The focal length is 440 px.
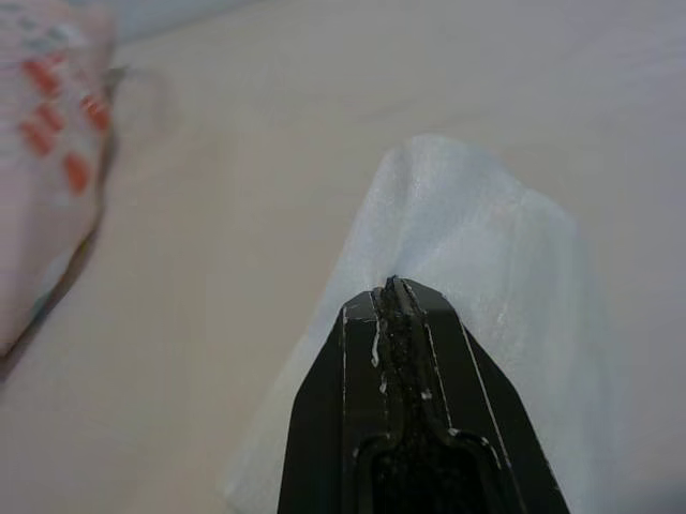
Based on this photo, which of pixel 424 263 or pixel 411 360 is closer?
pixel 411 360

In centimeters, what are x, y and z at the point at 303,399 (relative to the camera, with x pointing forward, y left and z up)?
(6.7, 0.6, -2.2)

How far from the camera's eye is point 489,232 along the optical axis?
4.98 inches

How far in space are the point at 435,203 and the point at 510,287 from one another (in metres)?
0.031

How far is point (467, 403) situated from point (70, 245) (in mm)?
281

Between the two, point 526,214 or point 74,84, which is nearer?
point 526,214

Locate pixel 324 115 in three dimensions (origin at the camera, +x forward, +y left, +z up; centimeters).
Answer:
(37.0, 1.9, 11.9)

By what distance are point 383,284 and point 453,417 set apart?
0.173ft

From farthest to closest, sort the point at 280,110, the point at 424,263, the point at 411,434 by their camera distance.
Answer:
1. the point at 280,110
2. the point at 424,263
3. the point at 411,434

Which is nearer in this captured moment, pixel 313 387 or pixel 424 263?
pixel 313 387

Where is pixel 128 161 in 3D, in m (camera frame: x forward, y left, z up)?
(0.377, 0.188, 0.082)

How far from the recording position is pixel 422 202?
12.2cm

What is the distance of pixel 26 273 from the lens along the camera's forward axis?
23.4 centimetres

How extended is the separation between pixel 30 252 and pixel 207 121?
0.709 feet

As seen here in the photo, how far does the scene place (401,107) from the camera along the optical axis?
0.350 meters

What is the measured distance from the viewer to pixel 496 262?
123 mm

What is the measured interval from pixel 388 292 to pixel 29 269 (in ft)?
0.765

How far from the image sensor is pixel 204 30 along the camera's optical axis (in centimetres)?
74.5

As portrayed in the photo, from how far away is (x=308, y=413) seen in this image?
6.4 cm

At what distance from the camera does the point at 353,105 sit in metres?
0.373

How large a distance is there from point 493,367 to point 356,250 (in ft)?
0.201

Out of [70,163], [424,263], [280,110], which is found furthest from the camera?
[280,110]

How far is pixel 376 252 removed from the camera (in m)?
0.119
